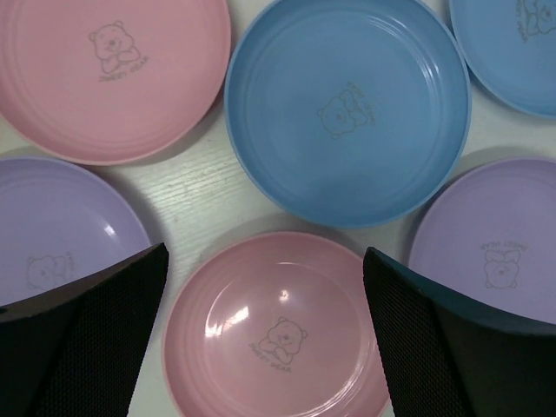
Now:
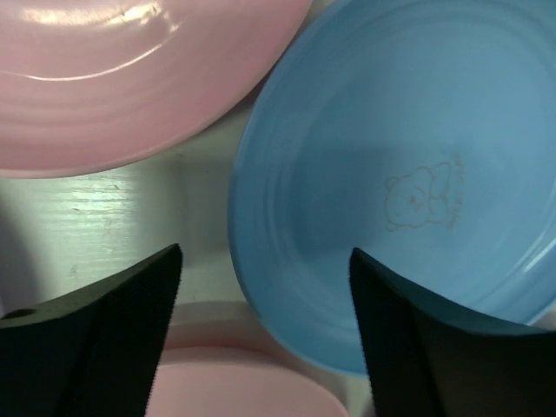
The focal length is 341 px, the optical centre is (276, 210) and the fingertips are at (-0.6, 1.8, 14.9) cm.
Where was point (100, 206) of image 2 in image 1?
[179, 179]
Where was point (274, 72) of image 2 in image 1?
[226, 80]
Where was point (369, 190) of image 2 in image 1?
[310, 121]
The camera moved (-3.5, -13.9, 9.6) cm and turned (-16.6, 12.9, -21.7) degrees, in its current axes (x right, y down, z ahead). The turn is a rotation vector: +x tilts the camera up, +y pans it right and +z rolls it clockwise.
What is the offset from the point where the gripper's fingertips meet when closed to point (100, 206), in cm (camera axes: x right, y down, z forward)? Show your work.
Same point in image 1: (179, 179)
Lens distortion: small
With the camera's turn undone = (179, 179) rotated by (16.6, -12.9, 21.7) degrees = (120, 9)
Parallax in y = 9 - 206 = -197 px
Pixels from centre = 9 - 210 = -201 px
Depth = (focal length * move down - pixels from centre * move ahead) / parallax = (341 * (-13.9) - (-201) * 9.6) / (-197) = (-4739.9 - (-1929.6)) / (-197) = -2810.3 / (-197) = 14.3 cm
Right of the camera = (x - centre x) * depth / focal length = (100 - 276) * 14.3 / 341 = -7.4 cm
Down from the camera = (y - centre y) * depth / focal length = (206 - 210) * 14.3 / 341 = -0.2 cm
From the fingertips = (right, down, depth) - fingertips = (-7.4, -0.2, 14.3) - (-0.6, 1.8, 14.9) = (-6.8, -2.0, -0.6) cm
Would closing now pinch that exact spot? no
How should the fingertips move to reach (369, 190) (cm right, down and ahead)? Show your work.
Same point in image 1: (310, 121)
Lens distortion: small
With the camera's turn undone = (310, 121) rotated by (16.6, -12.9, 21.7) degrees = (288, 14)
Parallax in y = 14 - 190 = -176 px
Pixels from centre = 14 - 210 = -196 px
Depth = (focal length * move down - pixels from centre * move ahead) / parallax = (341 * (-13.9) - (-196) * 9.6) / (-176) = (-4739.9 - (-1881.6)) / (-176) = -2858.3 / (-176) = 16.2 cm
Right of the camera = (x - centre x) * depth / focal length = (369 - 276) * 16.2 / 341 = 4.4 cm
Down from the camera = (y - centre y) * depth / focal length = (190 - 210) * 16.2 / 341 = -1.0 cm
From the fingertips = (right, down, depth) - fingertips = (4.4, -1.0, 16.2) - (-0.6, 1.8, 14.9) = (5.0, -2.8, 1.3) cm
Would closing now pinch that exact spot? no
